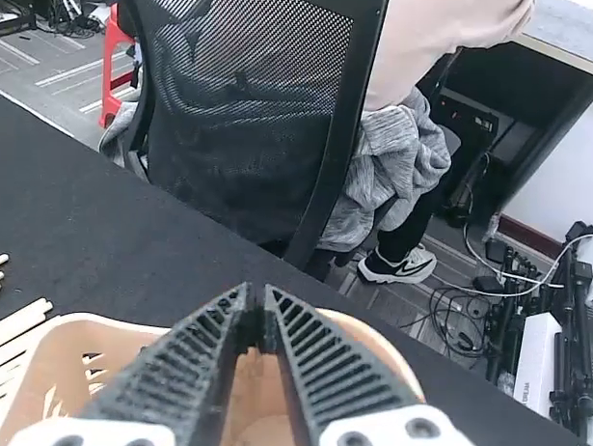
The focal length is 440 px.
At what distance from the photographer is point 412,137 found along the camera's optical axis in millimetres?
601

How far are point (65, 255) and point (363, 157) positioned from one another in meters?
0.429

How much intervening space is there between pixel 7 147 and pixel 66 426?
45.9 cm

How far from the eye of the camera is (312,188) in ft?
2.326

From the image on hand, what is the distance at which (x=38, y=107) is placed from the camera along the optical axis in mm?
1775

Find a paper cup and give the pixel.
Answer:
(379, 351)

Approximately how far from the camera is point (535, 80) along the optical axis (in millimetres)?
1279

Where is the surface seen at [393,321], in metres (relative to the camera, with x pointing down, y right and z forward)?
(0.312, 0.307, 1.393)

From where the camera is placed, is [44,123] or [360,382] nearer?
[360,382]

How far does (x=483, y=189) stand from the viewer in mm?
1686

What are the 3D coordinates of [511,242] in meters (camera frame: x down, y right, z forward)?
(0.079, 0.865, 1.792)

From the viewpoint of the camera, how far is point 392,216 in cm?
90.3

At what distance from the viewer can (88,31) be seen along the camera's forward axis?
7.317 feet

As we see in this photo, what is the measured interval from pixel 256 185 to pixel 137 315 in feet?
1.302

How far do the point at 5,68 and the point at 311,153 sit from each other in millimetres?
1882

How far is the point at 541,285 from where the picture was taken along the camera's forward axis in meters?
1.563

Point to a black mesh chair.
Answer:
(254, 109)

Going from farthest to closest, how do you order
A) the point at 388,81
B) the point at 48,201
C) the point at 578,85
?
the point at 578,85 > the point at 388,81 > the point at 48,201

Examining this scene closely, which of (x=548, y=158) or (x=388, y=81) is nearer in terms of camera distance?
(x=388, y=81)
